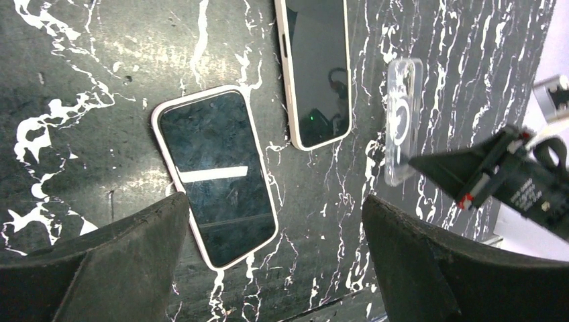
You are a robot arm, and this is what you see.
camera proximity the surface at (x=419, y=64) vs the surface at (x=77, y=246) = The surface at (x=77, y=246).
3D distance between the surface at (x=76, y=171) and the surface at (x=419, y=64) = 393 mm.
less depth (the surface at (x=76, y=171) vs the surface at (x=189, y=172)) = The surface at (x=76, y=171).
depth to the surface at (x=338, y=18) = 270 mm.
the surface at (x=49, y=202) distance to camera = 184 mm.
